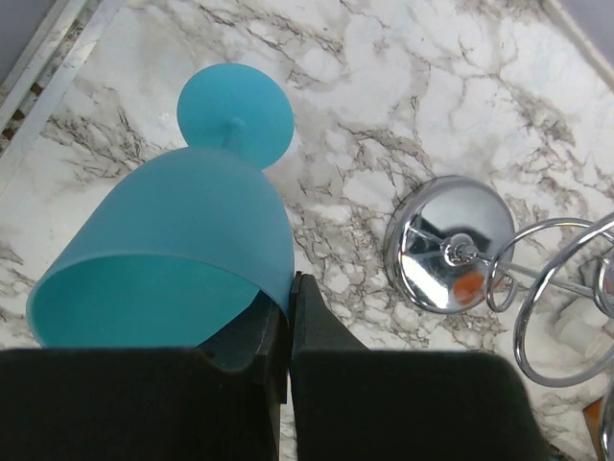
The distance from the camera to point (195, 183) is 12.4 cm.
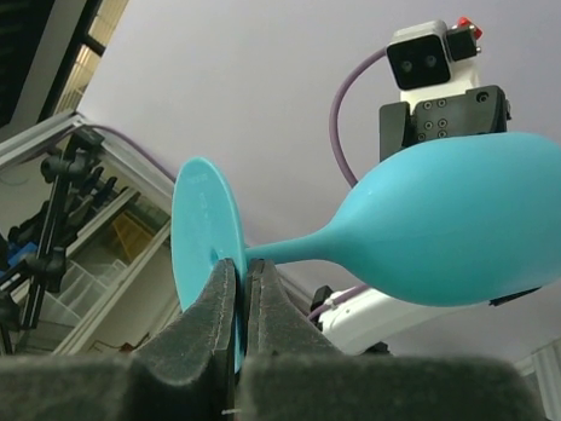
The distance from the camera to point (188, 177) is 18.6 cm.
